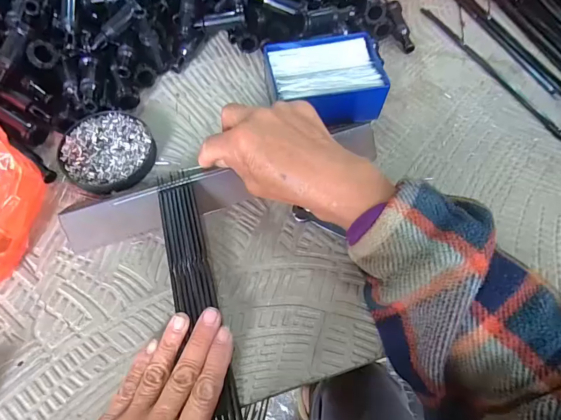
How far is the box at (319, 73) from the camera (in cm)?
37.0
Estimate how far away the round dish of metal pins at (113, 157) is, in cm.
34.7
